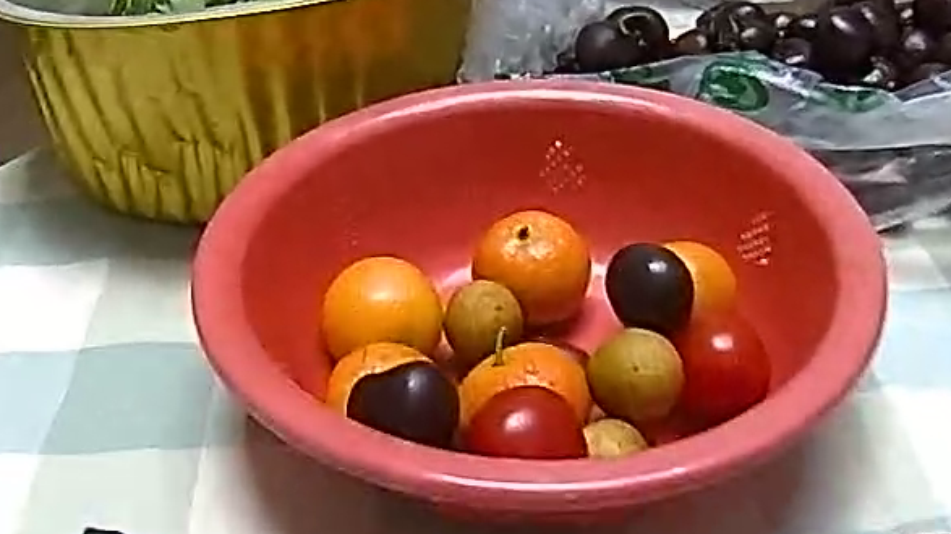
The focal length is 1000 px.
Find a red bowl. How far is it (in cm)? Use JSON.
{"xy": [415, 177], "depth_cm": 35.0}
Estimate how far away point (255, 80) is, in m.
0.34
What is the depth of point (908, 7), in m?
0.47
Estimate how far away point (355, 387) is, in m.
0.25
